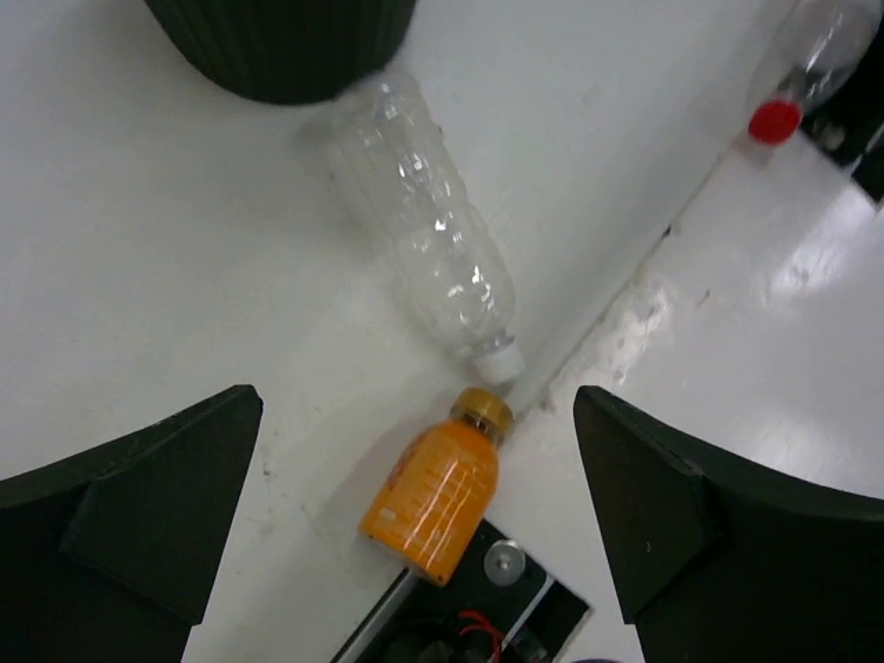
> Viewing this image upside down (turned, not mirrored), which side of the cap seen at [775, 120] is the orange bottle seen at [424, 514] on, left or right?
[A] right [B] left
A
> Is it false or true that the cap seen at [775, 120] lies on the side of the orange bottle seen at [424, 514] opposite the right?
[A] true [B] false
B
> Which of the cap seen at [775, 120] or the orange bottle seen at [424, 514] survives longer if the picture is cropped upward from its bottom?
[A] the cap [B] the orange bottle
A
